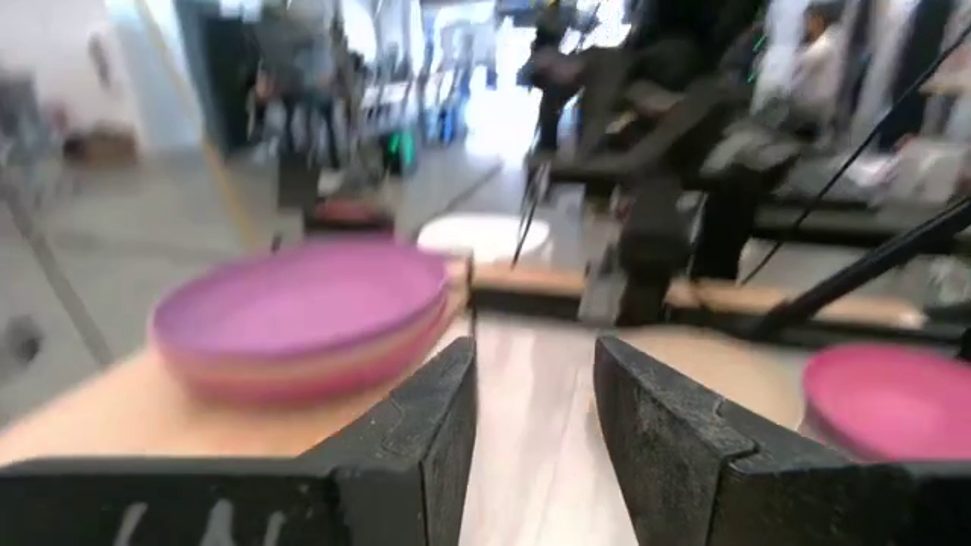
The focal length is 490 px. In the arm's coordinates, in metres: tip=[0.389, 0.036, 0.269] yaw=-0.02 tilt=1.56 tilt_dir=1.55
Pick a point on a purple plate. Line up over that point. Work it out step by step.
Purple plate: at (314, 298)
Spot straight below the gripper: below the image
Offset right in the image ≈ -0.150 m
Offset up in the image ≈ 0.255 m
Image right, in the arm's axes = (cos(yaw), sin(yaw)) = (cos(-0.02), sin(-0.02)) = (1.000, -0.020)
Image up, in the arm's axes = (-sin(yaw), cos(yaw)) = (0.020, 1.000)
Move = offset right × image right + offset up × image up = -0.150 × (1.000, -0.020) + 0.255 × (0.020, 1.000) = (-0.145, 0.258) m
New position = tip + move = (0.389, 0.036) + (-0.145, 0.258) = (0.244, 0.294) m
Length of the move = √((-0.145)² + 0.258²) = 0.296 m
Lined up to begin with (within 0.02 m)? 0.296 ≥ 0.02, so no
